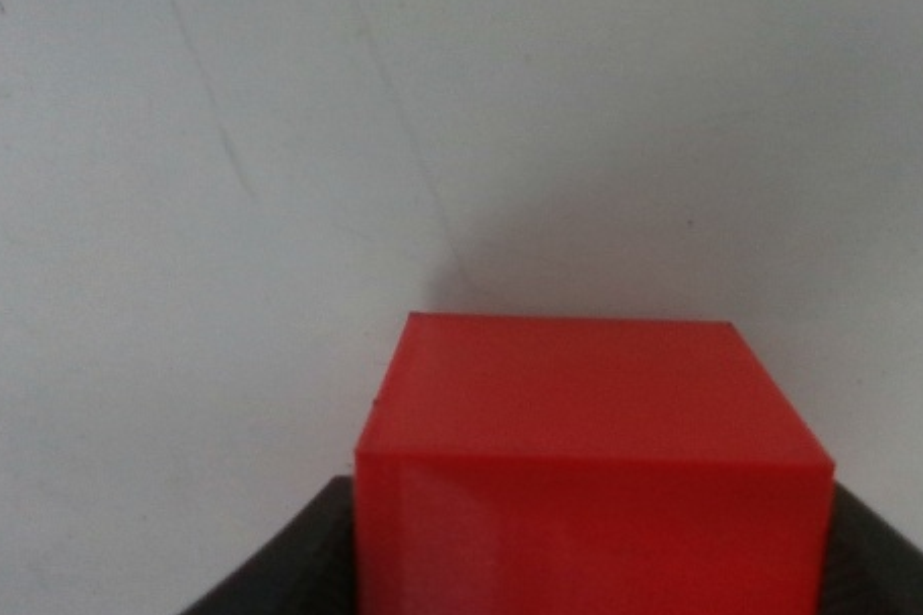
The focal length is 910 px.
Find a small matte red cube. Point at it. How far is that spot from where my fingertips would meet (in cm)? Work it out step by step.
Where the fingertips would meet: pixel (566, 564), depth: about 11.9 cm
Small matte red cube: pixel (597, 467), depth: about 9.3 cm
Forward = object depth - fingertip depth = 9.3 - 11.9 = -2.6 cm
Right of the fingertips: about 0.2 cm
Down from the fingertips: about -1.7 cm
Straight-line distance = sqrt(forward^2 + right^2 + down^2) = sqrt((-2.6)^2 + 0.2^2 + (-1.7)^2) = 3.1 cm
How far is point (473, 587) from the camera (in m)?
0.10
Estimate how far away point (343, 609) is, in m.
0.10
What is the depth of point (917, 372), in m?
0.14
